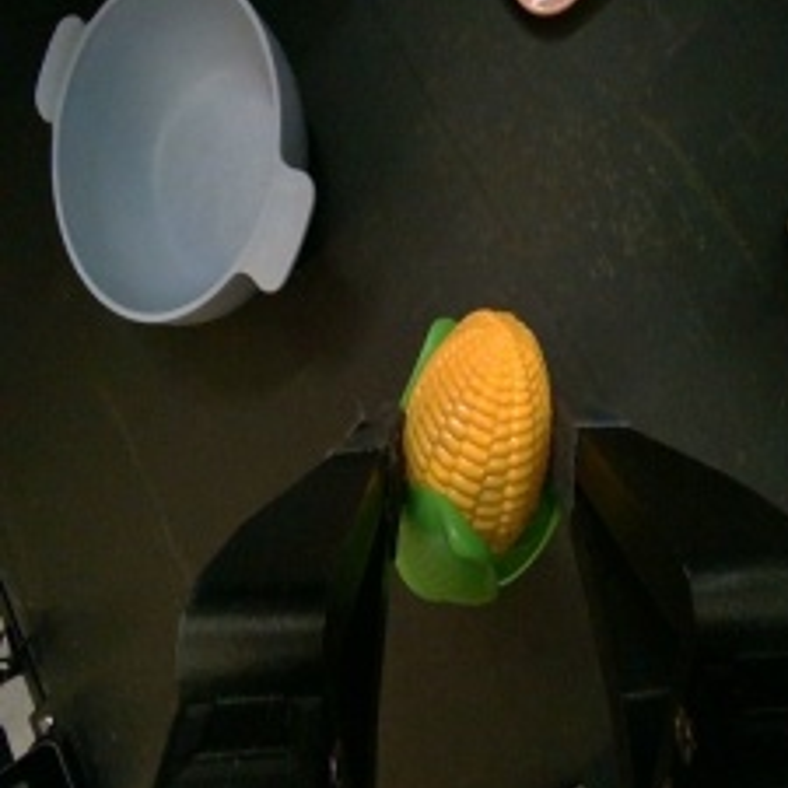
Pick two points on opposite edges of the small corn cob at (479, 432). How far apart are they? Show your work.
Real span ≈ 3.3 cm
Edge pixels: (404, 432), (548, 432)
Span in pixels = 548 - 404 = 144 px
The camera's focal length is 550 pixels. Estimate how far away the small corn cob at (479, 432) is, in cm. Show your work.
Depth = focal length * real span / span in pixels = 550 * 3.3 / 144 = 12.6 cm
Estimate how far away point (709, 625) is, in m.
0.071
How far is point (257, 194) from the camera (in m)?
0.313
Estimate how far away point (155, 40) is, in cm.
30.0
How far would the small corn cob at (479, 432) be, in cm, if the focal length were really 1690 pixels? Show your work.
Depth = focal length * real span / span in pixels = 1690 * 3.3 / 144 = 38.7 cm
